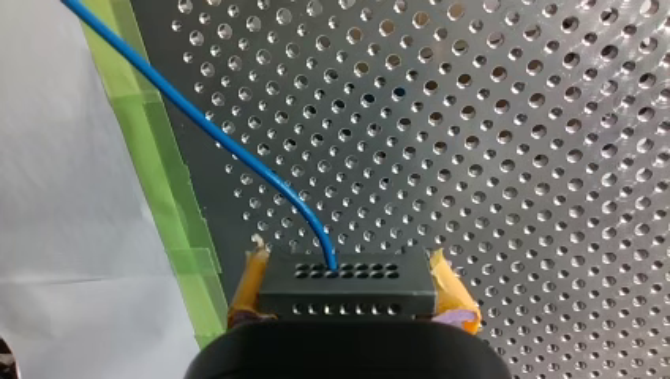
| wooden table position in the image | Not found. |
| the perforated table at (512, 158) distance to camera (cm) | 31 |
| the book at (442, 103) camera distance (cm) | Book not found. |
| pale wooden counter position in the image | Not visible. |
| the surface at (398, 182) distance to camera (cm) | 33 |
